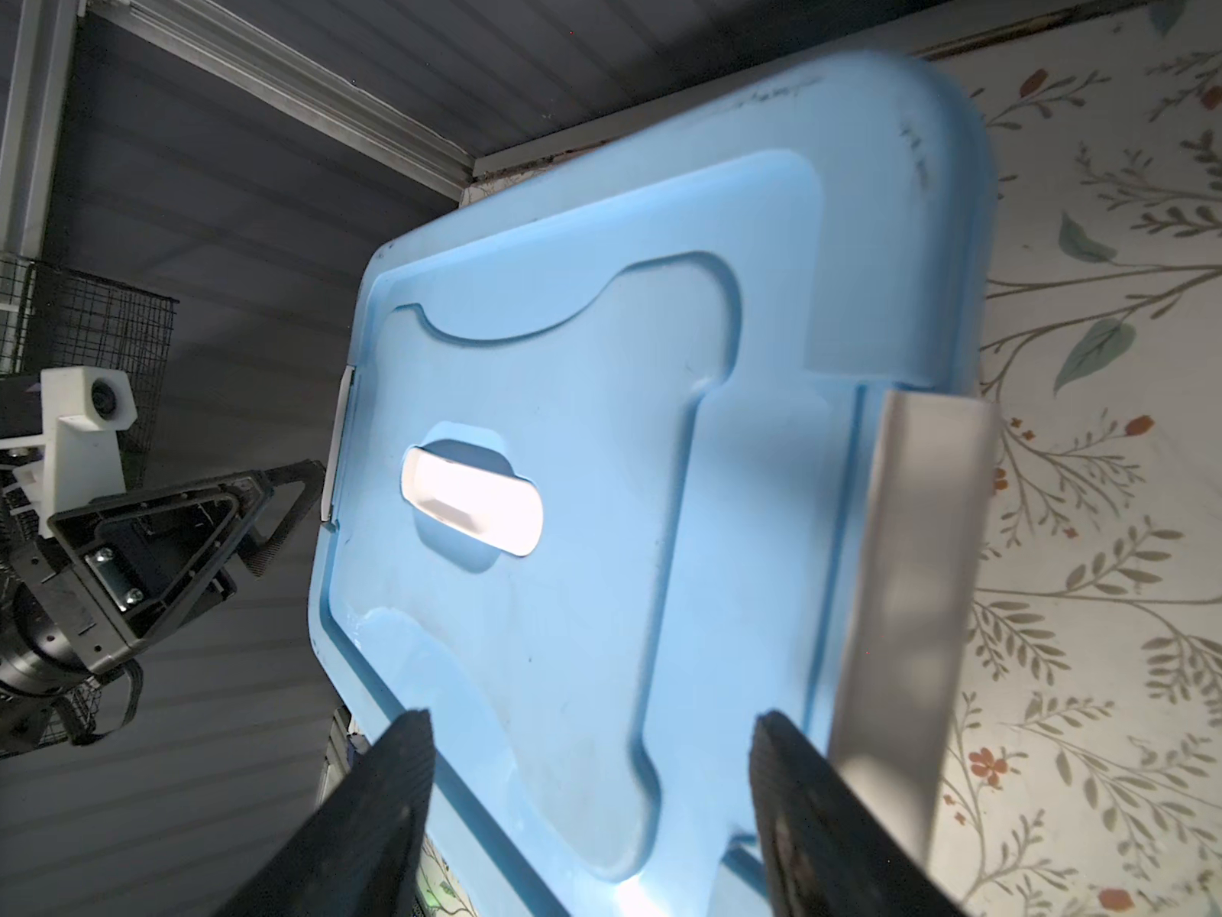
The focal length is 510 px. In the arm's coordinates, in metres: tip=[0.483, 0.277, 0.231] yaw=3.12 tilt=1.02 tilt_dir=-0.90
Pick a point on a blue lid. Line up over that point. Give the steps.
Blue lid: at (642, 335)
Where the gripper would land: (702, 707)
Offset right in the picture ≈ -0.011 m
Offset up in the picture ≈ 0.090 m
Picture right, in the arm's axes = (cos(yaw), sin(yaw)) = (cos(3.12), sin(3.12)) = (-1.000, 0.022)
Picture up, in the arm's axes = (-sin(yaw), cos(yaw)) = (-0.022, -1.000)
Move = offset right × picture right + offset up × picture up = -0.011 × (-1.000, 0.022) + 0.090 × (-0.022, -1.000) = (0.009, -0.090) m
Target = tip + move = (0.483, 0.277) + (0.009, -0.090) = (0.492, 0.187) m
Length of the move = √(0.009² + (-0.090)²) = 0.090 m
Lined up before the move (within 0.02 m)? 0.090 ≥ 0.02, so no
